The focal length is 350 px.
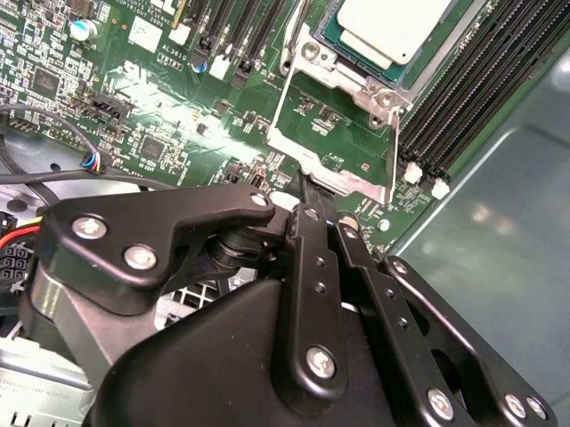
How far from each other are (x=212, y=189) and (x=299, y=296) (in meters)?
0.046

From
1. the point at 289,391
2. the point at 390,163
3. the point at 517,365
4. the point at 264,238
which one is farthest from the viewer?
the point at 390,163

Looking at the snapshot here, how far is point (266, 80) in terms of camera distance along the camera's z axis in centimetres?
17.9

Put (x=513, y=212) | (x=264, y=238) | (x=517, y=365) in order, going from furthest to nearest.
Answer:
(x=513, y=212)
(x=517, y=365)
(x=264, y=238)

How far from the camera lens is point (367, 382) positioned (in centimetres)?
7.3

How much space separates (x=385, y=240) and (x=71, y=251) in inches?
7.92

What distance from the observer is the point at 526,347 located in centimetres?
13.7

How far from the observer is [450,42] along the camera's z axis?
0.564 ft

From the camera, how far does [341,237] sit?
0.406 ft

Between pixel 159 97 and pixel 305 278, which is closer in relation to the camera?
pixel 305 278

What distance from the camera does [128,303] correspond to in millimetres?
66

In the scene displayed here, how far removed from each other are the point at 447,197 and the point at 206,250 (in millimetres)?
160

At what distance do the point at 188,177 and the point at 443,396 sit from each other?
171 millimetres

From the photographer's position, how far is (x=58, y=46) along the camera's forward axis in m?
0.166

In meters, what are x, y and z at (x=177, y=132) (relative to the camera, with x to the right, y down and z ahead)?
(-0.058, -0.043, 0.191)

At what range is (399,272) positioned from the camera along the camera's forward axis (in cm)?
11.8

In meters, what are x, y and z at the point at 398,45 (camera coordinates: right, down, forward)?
(0.054, -0.078, 0.165)

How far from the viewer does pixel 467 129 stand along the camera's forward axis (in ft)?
0.638

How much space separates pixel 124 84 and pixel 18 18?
1.99 inches

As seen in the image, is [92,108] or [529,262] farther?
[92,108]

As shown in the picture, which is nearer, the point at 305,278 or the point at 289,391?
the point at 289,391

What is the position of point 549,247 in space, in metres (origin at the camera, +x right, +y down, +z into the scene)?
(0.111, 0.015, 0.145)

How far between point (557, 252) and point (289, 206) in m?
0.111
